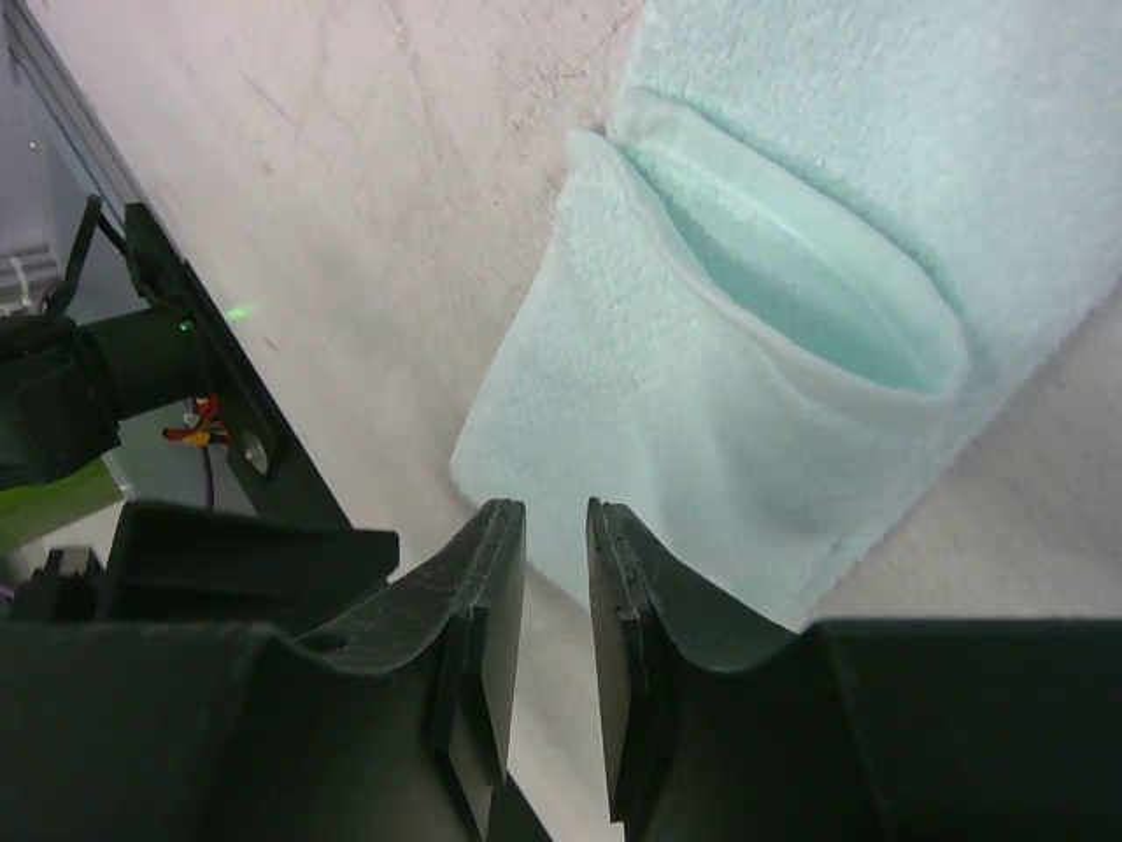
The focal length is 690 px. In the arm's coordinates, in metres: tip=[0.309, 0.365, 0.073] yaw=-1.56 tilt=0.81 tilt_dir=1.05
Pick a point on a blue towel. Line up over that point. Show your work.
Blue towel: at (838, 220)
Spot straight below the gripper: (706, 403)
Error right in the picture ≈ 0.029 m
Error up in the picture ≈ 0.056 m
Picture right, in the arm's axes = (cos(yaw), sin(yaw)) = (cos(-1.56), sin(-1.56)) = (0.011, -1.000)
Picture up, in the arm's axes = (-sin(yaw), cos(yaw)) = (1.000, 0.011)
Move = error right × picture right + error up × picture up = 0.029 × (0.011, -1.000) + 0.056 × (1.000, 0.011) = (0.056, -0.028) m
Goal = tip + move = (0.309, 0.365) + (0.056, -0.028) = (0.365, 0.337) m
Length of the move = √(0.056² + (-0.028)²) = 0.063 m
Lined up before moving (within 0.02 m)? 0.063 ≥ 0.02, so no
